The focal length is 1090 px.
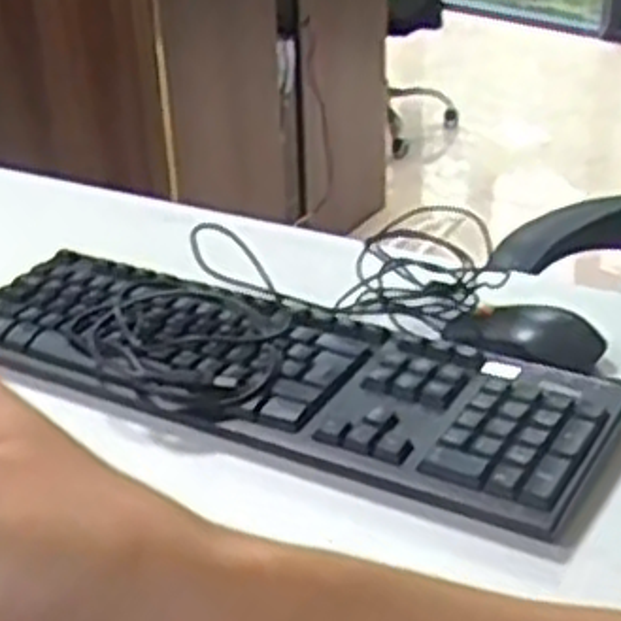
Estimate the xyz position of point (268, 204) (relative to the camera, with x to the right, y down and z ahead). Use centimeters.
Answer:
(-9.4, -23.7, 248.3)

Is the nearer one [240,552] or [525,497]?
[240,552]

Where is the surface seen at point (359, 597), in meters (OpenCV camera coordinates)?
(0.012, 0.070, 0.265)

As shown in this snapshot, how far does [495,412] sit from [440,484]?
0.223 ft

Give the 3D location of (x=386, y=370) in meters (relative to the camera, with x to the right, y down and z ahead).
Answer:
(0.046, 0.037, 0.662)

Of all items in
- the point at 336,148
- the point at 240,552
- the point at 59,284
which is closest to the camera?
the point at 240,552

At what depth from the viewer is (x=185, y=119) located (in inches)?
94.30

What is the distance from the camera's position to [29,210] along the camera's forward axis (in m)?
1.030

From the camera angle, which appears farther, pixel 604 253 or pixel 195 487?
pixel 604 253

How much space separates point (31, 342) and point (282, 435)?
204 millimetres

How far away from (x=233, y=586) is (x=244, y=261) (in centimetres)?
53.2

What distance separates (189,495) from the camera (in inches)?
25.65

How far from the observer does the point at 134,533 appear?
23.4 centimetres

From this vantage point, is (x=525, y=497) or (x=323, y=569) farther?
(x=525, y=497)

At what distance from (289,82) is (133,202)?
1.571m

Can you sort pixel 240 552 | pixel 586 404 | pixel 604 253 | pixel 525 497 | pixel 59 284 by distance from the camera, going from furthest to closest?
pixel 604 253 → pixel 59 284 → pixel 586 404 → pixel 525 497 → pixel 240 552

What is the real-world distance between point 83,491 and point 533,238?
3.189ft

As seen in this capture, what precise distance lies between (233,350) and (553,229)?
559 mm

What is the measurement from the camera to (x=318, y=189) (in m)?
2.713

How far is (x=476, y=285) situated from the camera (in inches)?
29.82

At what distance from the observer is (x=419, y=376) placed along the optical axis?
2.149 feet

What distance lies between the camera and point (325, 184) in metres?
2.716

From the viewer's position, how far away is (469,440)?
0.593 m
